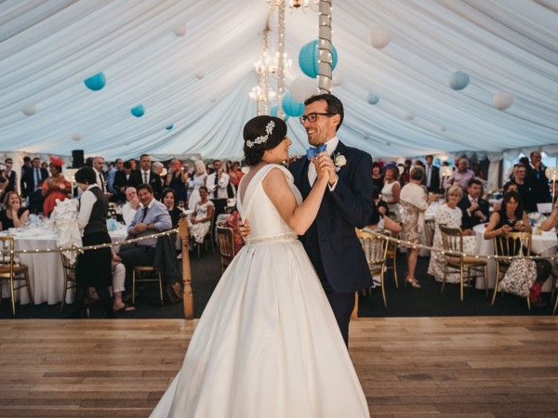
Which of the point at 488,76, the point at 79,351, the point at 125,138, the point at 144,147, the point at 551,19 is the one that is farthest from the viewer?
the point at 144,147

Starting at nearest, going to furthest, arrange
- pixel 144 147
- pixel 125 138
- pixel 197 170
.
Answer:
pixel 197 170 < pixel 125 138 < pixel 144 147

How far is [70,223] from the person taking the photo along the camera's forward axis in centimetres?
479

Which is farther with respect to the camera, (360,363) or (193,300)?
(193,300)

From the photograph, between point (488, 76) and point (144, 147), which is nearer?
point (488, 76)

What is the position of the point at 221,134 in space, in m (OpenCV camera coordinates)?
(-1.95, -2.54, 18.37)

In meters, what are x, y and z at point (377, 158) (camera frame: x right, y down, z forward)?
(3.58, -1.85, 20.17)

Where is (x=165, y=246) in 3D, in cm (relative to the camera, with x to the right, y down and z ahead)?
(-115, 38, 542)

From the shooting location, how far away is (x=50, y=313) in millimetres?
5058

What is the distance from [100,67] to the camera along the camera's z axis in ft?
22.7

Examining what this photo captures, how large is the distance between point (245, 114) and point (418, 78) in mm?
9276

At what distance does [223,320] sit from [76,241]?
3.29 metres

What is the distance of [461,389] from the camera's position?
9.93ft

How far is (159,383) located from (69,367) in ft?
2.18

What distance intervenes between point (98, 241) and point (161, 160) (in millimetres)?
15297

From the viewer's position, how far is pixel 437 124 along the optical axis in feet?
39.4

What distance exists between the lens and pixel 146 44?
22.1 ft

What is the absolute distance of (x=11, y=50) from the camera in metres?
5.32

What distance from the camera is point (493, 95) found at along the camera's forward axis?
335 inches

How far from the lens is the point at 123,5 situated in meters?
5.23

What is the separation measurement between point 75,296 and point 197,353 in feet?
10.5

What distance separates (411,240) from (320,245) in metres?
4.58

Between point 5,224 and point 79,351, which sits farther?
point 5,224
